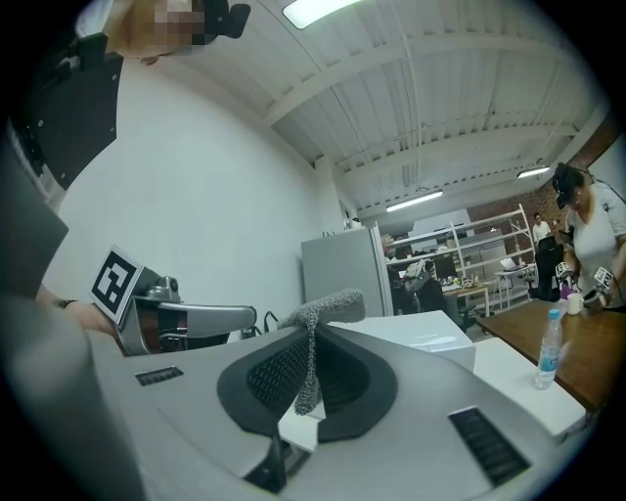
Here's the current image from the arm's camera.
please estimate depth for the point at (422, 332)
Answer:
around 0.35 meters
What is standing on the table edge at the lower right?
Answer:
It is a clear plastic bottle with a blue cap.
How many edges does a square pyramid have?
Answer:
A square pyramid has eight edges.
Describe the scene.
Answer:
A wide-angle view from a gripper shows a grey fuzzy item held between its dark, textured fingers in a bright workshop-like room. People stand or sit in the background near tables and metal shelving. The ceiling is white and ribbed, with long lights.
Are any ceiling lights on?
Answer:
Yes, several are lit.
